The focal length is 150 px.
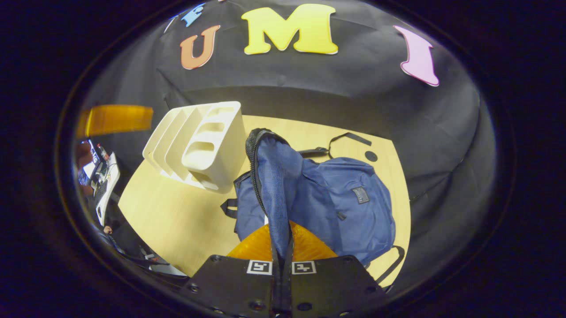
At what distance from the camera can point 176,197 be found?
1.378ft

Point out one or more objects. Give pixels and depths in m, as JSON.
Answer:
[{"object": "bookshelf", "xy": [199, 141], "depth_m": 0.341}]

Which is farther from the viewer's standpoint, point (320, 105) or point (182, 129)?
point (320, 105)

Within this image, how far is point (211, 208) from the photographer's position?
1.280 feet

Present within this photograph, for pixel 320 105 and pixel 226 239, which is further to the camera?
pixel 320 105

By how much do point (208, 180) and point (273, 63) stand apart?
537 millimetres

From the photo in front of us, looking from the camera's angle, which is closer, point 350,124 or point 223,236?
point 223,236

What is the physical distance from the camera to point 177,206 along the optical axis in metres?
0.40

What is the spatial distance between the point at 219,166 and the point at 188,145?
0.389 feet

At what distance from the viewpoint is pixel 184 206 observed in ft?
1.30

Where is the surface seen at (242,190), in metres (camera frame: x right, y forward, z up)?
(-0.099, 0.371, -0.051)

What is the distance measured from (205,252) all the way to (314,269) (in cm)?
38.3

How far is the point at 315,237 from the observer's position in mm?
110

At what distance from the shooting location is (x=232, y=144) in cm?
37.9

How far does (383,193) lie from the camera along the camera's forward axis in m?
0.31

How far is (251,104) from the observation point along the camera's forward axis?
2.035 feet

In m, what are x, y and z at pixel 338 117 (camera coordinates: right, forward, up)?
(0.246, 0.541, 0.266)

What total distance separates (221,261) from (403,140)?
769 mm
